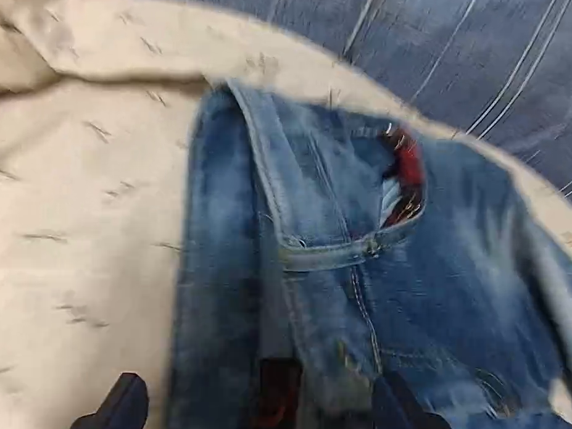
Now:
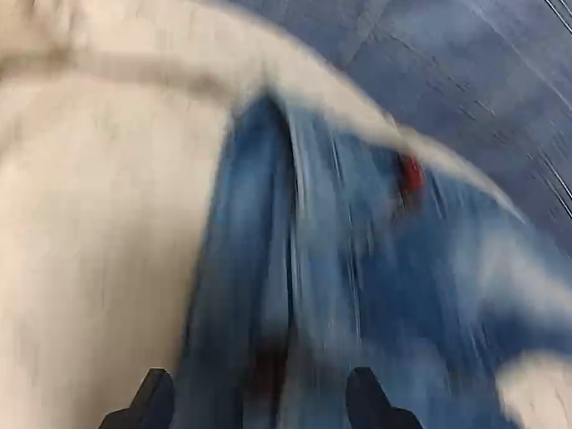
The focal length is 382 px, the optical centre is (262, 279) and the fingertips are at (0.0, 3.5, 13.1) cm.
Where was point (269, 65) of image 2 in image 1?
[268, 61]
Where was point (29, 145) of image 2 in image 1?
[16, 167]
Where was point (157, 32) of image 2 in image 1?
[144, 40]
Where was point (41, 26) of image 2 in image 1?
[22, 47]
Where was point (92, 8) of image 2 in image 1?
[73, 24]
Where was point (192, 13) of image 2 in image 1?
[180, 17]
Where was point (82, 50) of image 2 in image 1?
[67, 67]
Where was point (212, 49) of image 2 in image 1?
[204, 51]
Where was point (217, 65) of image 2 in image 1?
[210, 66]
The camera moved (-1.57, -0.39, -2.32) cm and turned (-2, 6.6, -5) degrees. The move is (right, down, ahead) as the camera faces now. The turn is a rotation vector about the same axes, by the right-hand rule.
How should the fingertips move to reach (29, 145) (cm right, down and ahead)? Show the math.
In image 1: (16, 167)
Lens distortion: too large to triangulate
Estimated depth ≈ 16.8 cm
Right of the camera ≈ -12.5 cm
Down from the camera ≈ -7.2 cm
Offset = (right, down, depth) − fingertips = (-12.5, -7.2, 16.8) − (0.0, 3.5, 13.1) = (-12.5, -10.7, 3.7) cm
Between the fingers? no
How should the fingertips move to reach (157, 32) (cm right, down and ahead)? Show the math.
In image 1: (144, 40)
Lens distortion: significant, but it mostly cancels in the depth
With the camera's turn undone = (144, 40) rotated by (2, -6.6, 5) degrees = (114, -1)
Shift in x = 114 − 157 = -43 px
Pixels from centre = 114 − 262 = -148 px
Depth = (focal length × move right − pixels from centre × move ahead) ÷ shift = (382 × (-1.57) − (-148) × (-2.32)) ÷ (-43) = (-599.74 − 343.36) ÷ (-43) = -943.1 ÷ (-43) = 21.9 cm
Right of the camera ≈ -7.4 cm
Down from the camera ≈ -17.3 cm
Offset = (right, down, depth) − fingertips = (-7.4, -17.3, 21.9) − (0.0, 3.5, 13.1) = (-7.4, -20.8, 8.8) cm
Between the fingers? no
